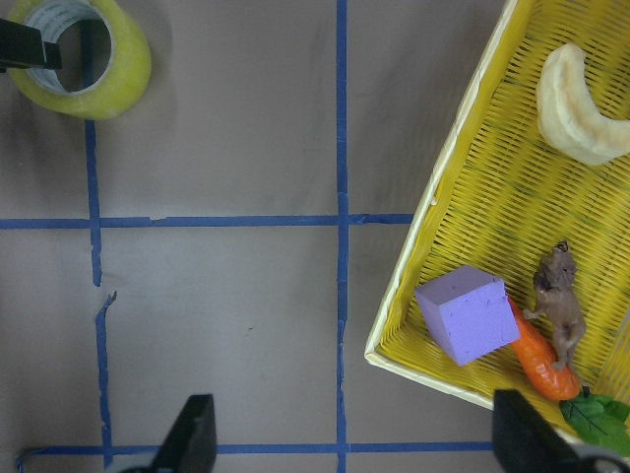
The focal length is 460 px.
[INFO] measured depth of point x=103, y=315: 46.3 cm
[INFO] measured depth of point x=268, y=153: 44.4 cm
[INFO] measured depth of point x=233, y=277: 45.8 cm
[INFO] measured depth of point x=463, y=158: 42.7 cm
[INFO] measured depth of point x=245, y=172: 44.6 cm
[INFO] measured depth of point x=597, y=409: 41.2 cm
